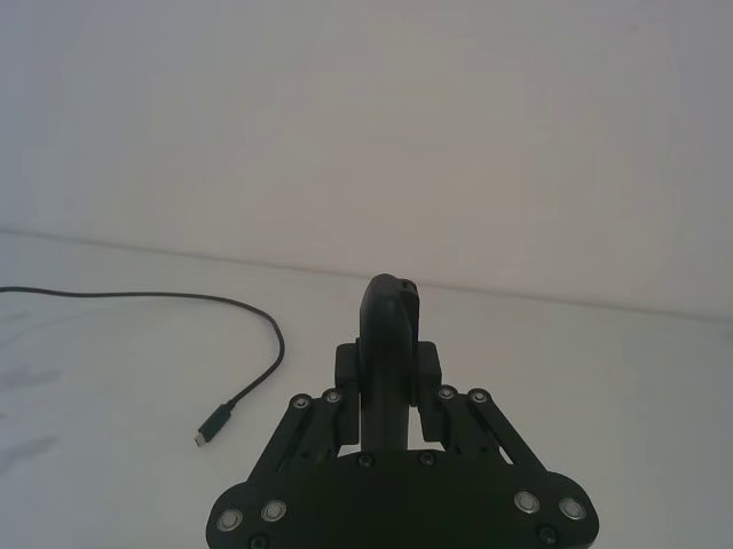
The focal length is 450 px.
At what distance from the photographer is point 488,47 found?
17.96 inches

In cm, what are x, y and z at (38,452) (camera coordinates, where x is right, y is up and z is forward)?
(-21.8, -11.8, 29.4)

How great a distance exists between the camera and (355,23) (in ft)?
1.560

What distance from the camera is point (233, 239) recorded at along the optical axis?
63.7 cm

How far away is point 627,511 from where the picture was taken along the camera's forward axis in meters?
0.271

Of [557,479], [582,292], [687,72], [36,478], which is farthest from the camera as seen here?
[582,292]

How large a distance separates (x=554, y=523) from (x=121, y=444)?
0.295m

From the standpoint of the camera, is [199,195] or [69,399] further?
[199,195]

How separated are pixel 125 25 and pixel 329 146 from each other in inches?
11.24

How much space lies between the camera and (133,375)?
1.169 ft

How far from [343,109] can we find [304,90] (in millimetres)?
50

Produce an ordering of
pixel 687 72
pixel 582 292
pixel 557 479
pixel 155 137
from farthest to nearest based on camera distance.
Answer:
pixel 155 137 → pixel 582 292 → pixel 687 72 → pixel 557 479

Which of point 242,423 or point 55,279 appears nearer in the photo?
point 242,423

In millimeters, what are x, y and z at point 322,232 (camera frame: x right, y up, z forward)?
(-61, 55, 598)

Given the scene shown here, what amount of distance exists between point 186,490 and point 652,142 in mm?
516

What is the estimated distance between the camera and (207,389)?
1.122ft

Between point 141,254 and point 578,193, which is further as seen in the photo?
point 141,254

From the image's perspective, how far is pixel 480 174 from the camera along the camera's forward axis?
514mm

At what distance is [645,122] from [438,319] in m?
0.289

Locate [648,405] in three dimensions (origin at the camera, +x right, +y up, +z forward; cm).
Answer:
(21.6, -10.1, 34.4)

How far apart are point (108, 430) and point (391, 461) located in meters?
0.277

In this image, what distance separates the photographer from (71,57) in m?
0.571

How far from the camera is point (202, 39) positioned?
0.522m
